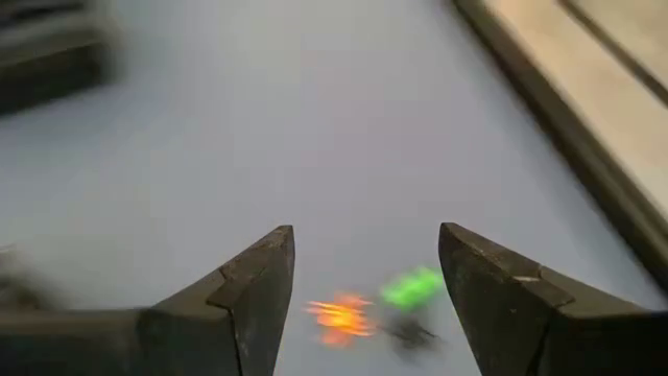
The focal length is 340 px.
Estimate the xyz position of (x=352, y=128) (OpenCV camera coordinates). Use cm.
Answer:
(1.6, -4.8, 27.7)

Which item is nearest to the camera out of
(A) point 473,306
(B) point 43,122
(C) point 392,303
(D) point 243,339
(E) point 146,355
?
(E) point 146,355

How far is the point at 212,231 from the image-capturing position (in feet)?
0.794

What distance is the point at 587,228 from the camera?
0.229 meters

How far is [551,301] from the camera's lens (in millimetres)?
60

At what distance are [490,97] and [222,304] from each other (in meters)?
0.289

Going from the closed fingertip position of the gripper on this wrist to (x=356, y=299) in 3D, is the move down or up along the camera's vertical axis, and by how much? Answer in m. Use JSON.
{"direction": "down", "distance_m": 0.053}

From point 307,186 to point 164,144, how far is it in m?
0.127

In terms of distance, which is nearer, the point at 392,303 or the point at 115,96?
the point at 392,303

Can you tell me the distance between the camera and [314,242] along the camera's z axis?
23.5cm

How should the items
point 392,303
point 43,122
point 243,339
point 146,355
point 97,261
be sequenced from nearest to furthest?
point 146,355
point 243,339
point 392,303
point 97,261
point 43,122

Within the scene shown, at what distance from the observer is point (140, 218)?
0.249 metres

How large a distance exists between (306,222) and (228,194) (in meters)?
0.065

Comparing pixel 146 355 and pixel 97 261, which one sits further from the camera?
pixel 97 261

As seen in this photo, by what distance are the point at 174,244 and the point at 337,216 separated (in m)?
0.117

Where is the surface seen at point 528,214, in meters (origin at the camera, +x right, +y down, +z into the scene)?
(0.137, 0.019, 0.236)

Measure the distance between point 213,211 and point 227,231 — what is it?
0.020 meters

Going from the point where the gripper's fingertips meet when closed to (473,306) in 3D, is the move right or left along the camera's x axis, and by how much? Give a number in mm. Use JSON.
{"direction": "right", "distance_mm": 25}

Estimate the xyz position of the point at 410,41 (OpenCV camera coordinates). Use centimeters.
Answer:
(7.4, -13.9, 32.0)

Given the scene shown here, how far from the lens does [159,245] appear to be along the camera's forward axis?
0.239 meters

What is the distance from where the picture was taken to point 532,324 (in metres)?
0.064

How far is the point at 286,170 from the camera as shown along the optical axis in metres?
0.262

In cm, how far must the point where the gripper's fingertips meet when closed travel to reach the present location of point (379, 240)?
12.7

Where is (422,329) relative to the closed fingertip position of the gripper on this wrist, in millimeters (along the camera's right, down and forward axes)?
(44, 68, 96)

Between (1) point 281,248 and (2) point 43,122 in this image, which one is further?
(2) point 43,122

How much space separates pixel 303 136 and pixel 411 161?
0.089m

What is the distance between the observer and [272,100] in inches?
11.60
